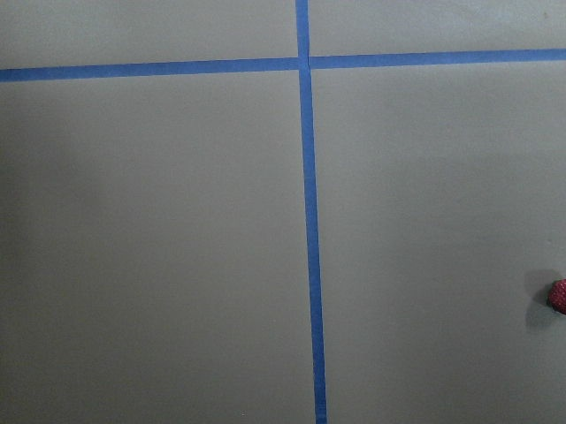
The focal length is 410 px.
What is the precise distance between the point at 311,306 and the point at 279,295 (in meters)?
0.029

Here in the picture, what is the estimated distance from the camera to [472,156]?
0.347 m

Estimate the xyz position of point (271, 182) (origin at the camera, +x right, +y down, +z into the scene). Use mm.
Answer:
(-10, -26, 340)

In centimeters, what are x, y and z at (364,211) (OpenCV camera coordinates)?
(6.8, -0.2, 34.6)

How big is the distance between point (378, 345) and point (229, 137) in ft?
0.714

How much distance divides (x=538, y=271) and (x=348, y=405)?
7.92 inches

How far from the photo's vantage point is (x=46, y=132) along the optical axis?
329mm

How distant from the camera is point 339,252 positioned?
347 millimetres

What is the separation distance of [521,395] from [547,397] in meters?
0.025

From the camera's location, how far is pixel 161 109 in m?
0.332

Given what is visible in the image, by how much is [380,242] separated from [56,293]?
0.273m

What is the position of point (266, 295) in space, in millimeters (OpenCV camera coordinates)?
(-14, 69, 347)

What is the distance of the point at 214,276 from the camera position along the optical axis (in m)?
0.344

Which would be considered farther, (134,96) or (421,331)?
(421,331)

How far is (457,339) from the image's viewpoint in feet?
1.172

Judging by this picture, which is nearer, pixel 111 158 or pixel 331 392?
pixel 111 158

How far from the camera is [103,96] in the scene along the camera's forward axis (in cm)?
32.9

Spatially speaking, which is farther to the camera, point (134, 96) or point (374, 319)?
point (374, 319)

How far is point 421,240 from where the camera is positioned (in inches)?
13.77

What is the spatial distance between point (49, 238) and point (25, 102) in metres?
0.111

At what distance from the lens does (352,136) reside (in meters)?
0.341
